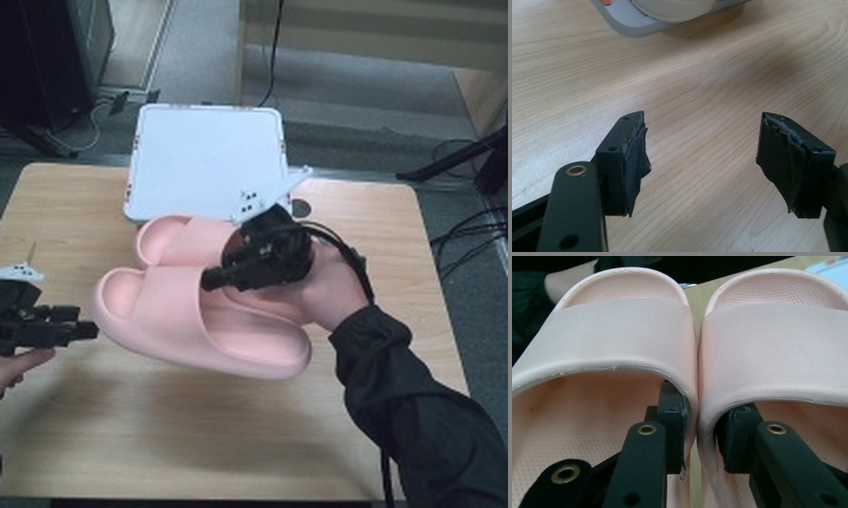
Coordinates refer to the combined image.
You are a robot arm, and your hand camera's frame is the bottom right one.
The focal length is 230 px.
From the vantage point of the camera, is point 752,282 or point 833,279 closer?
point 752,282

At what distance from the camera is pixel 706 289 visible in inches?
18.88

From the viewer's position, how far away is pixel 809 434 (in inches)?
6.10

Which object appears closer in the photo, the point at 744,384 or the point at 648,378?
the point at 744,384

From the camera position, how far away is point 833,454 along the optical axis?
14.0 cm

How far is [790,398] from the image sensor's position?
77 millimetres

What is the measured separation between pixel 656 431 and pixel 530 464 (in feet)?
0.316

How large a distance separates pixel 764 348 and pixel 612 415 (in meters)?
0.121

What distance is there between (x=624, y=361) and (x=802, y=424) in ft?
0.446

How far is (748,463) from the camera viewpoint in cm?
8.1

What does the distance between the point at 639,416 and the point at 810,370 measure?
122 mm

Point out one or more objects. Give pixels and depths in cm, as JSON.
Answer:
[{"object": "pink walls", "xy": [696, 408], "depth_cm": 9.4}]

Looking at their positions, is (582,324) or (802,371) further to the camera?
(582,324)

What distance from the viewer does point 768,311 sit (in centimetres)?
11.9

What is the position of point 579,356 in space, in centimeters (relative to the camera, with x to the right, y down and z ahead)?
(-3.9, -1.0, 8.7)

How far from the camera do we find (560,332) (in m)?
0.103

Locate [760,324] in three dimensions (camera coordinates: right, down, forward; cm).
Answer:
(3.8, -2.7, 10.8)

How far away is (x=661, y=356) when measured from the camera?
92 mm
